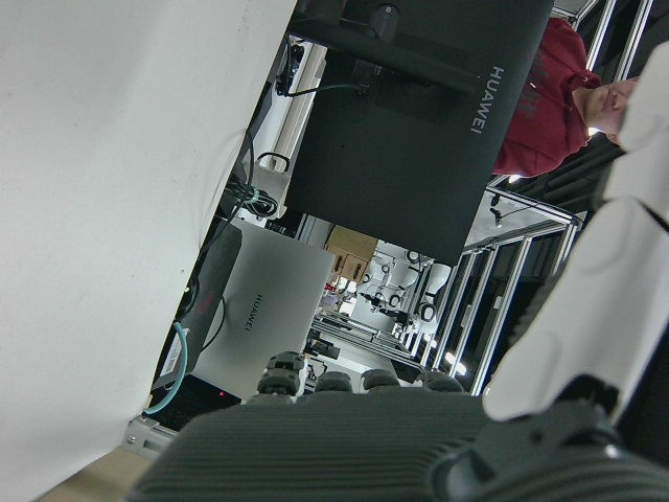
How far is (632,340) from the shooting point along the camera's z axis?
8.2 cm

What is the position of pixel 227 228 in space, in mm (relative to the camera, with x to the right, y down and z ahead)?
(-168, -39, 750)

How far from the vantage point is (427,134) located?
787 millimetres

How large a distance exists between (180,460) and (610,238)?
0.085m

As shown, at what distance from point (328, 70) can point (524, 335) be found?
787mm

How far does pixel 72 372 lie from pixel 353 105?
0.586m

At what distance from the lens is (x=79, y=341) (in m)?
0.385

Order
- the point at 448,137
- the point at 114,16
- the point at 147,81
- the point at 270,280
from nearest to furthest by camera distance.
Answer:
1. the point at 114,16
2. the point at 147,81
3. the point at 448,137
4. the point at 270,280

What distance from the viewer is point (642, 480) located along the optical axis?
72mm

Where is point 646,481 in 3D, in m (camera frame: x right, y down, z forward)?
(0.047, 0.034, 0.073)

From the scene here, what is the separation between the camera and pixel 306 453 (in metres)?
0.086

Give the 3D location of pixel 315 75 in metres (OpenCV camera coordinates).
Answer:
(-0.046, -0.388, 1.057)

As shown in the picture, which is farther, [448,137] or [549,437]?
[448,137]

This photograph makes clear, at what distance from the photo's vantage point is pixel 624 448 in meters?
0.075

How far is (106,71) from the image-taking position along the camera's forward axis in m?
0.299

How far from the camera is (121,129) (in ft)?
1.106

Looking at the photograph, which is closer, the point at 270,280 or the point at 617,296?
the point at 617,296

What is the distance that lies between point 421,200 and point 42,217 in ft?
1.985

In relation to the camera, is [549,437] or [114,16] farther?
[114,16]

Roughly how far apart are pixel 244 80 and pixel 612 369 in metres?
0.513

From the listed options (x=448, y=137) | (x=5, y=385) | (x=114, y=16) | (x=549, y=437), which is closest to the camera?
(x=549, y=437)

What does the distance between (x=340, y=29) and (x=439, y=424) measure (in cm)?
70.7

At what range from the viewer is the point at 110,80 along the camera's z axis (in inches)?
12.01
